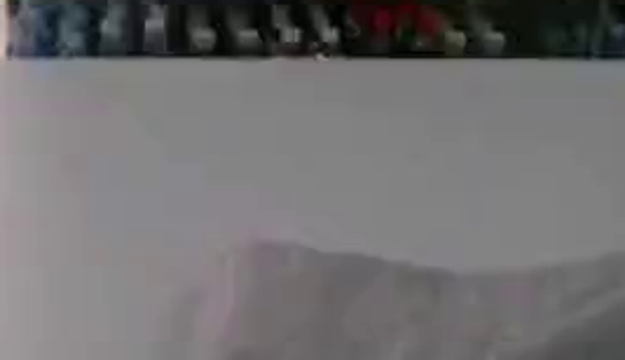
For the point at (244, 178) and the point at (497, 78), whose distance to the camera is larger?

point at (497, 78)

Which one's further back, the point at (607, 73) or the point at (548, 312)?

point at (607, 73)

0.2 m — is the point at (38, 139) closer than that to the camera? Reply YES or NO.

NO.

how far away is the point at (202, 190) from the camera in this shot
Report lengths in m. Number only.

0.375

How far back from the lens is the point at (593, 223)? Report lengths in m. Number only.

0.378

